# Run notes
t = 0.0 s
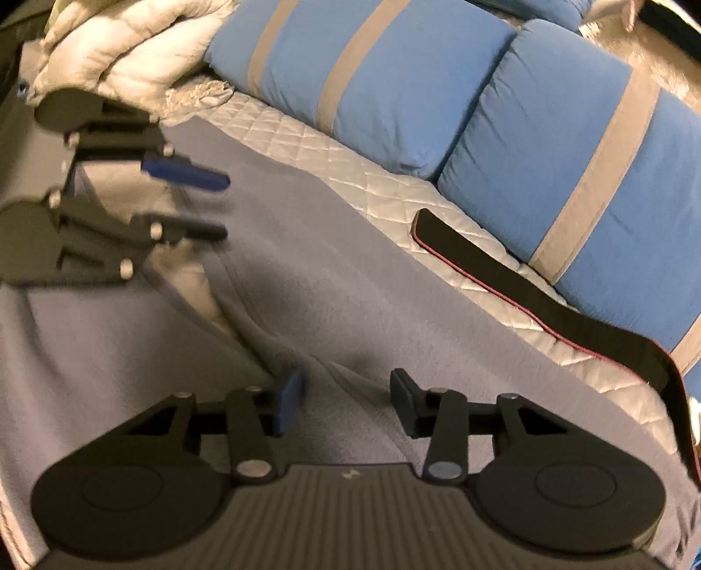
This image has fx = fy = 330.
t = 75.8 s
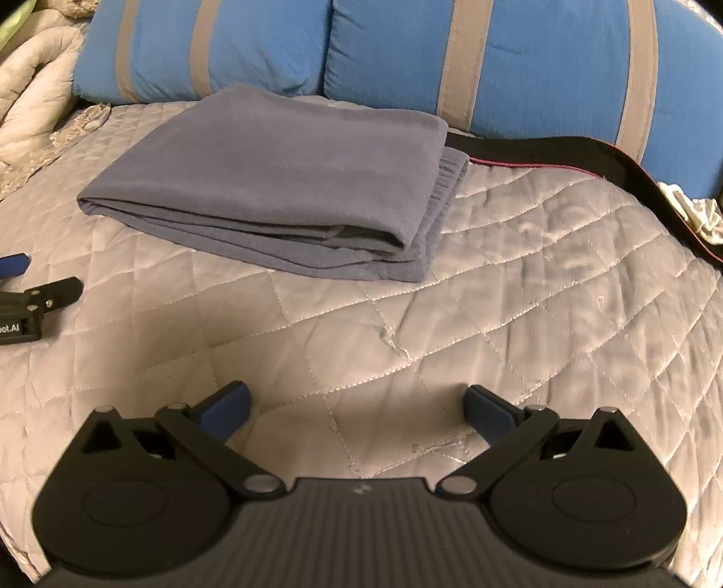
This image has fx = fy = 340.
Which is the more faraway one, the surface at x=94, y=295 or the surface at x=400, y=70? The surface at x=400, y=70 lies farther out.
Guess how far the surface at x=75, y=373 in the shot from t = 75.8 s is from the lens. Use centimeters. Roughly 13.7 centimetres.
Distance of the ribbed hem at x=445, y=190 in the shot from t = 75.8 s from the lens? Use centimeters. Around 22.4 centimetres.
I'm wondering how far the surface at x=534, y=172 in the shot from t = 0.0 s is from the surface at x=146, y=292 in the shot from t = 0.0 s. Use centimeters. Approximately 39.5 centimetres.
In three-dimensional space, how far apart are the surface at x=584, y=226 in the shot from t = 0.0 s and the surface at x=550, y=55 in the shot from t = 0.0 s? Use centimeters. The distance is about 22.3 centimetres.
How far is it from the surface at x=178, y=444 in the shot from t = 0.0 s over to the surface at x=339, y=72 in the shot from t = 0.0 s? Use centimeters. My estimate is 52.1 centimetres.
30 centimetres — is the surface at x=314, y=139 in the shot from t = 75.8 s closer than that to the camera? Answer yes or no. Yes
